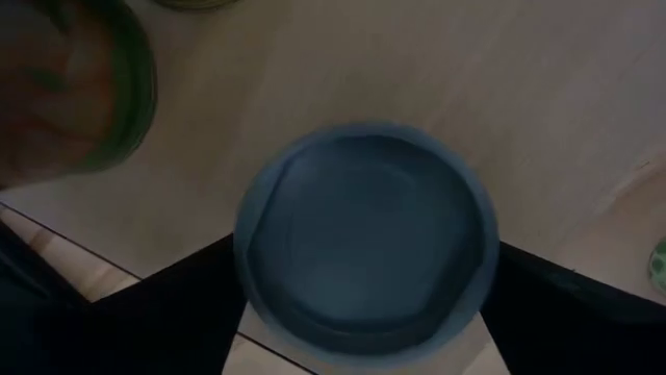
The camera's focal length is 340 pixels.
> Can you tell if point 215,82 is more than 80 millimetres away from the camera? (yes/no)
yes
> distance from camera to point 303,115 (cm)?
Maybe 10.7 centimetres.
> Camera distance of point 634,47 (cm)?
About 22.5 centimetres.
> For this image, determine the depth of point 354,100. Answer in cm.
10.5 centimetres from the camera.
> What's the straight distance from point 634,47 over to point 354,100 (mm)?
It's about 240 millimetres.
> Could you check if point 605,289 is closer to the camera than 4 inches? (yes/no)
yes
